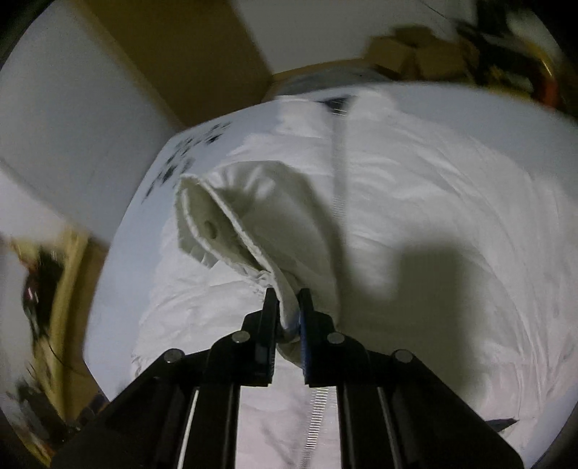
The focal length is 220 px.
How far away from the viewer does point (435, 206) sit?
17.3cm

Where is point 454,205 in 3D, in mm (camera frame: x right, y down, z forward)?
(160, -33, 166)

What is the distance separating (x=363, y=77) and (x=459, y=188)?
120.8 cm

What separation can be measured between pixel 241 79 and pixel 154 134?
2.592 feet

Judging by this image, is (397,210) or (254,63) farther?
(254,63)

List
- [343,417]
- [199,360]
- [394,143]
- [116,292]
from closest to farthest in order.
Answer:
[343,417], [199,360], [394,143], [116,292]

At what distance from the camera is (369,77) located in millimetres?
935

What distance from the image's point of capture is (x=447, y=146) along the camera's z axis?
19.6cm

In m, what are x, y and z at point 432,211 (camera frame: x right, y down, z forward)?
(0.134, -0.027, 0.172)

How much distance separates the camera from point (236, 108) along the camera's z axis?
1.08 m

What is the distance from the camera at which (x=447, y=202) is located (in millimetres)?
170

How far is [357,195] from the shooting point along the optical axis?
208mm

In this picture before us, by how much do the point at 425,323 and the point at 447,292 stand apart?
0.106 ft

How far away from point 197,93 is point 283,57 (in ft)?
2.90

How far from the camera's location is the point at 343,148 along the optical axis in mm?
233

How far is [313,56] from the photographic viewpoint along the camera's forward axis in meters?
1.18

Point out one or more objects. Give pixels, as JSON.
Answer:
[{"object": "snap button", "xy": [210, 227]}]

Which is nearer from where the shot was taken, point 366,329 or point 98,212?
point 366,329
